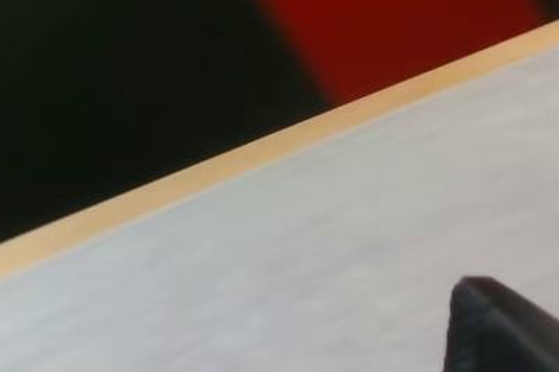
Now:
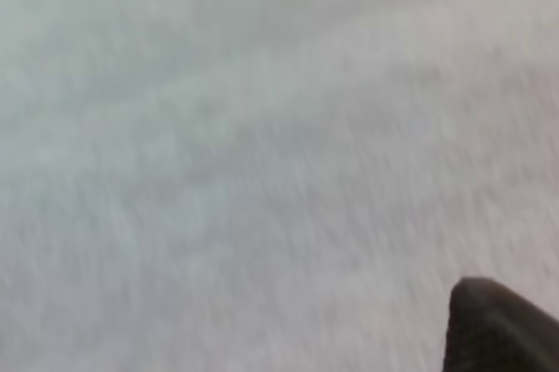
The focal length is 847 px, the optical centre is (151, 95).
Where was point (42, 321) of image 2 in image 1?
out of view
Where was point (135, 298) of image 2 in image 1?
out of view
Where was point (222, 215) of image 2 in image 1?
out of view
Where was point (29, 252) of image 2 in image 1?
out of view
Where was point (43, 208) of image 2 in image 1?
out of view
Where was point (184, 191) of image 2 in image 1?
out of view
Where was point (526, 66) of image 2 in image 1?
out of view
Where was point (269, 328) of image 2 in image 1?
out of view
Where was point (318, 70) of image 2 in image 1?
out of view
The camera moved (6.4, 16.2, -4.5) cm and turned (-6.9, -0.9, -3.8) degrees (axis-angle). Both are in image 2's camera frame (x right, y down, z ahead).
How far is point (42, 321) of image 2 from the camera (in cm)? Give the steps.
Same point in image 1: out of view, so can't triangulate
Depth: about 44.3 cm
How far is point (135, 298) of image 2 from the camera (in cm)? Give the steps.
Same point in image 1: out of view, so can't triangulate
Depth: about 44.1 cm
